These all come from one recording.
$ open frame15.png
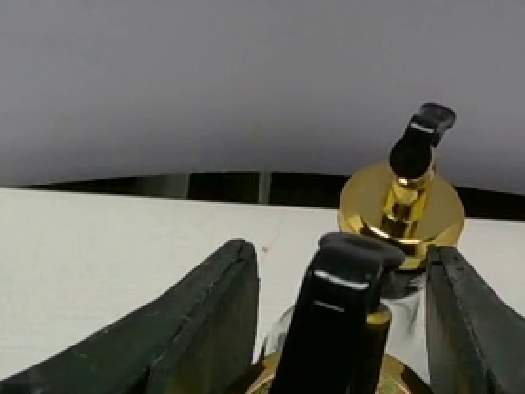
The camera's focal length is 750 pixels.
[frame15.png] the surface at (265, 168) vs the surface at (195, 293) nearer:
the surface at (195, 293)
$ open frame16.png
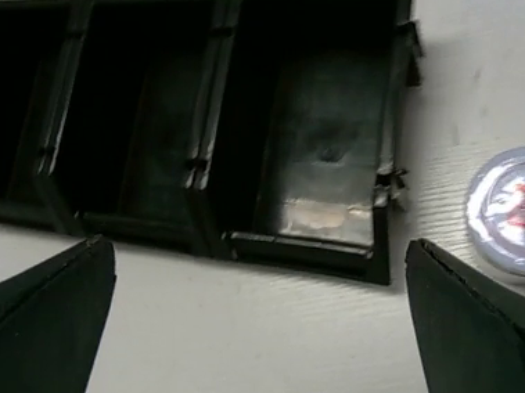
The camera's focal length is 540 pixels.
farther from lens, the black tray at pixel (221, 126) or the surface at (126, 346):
the surface at (126, 346)
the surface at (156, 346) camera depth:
0.412 metres
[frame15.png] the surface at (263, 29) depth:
0.492 metres
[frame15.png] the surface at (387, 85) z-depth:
0.522 metres
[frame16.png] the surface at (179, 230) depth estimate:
0.371 metres
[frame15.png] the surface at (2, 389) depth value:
0.080 metres
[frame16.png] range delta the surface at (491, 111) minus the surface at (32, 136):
-0.141 metres
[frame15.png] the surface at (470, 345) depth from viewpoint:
0.090 metres
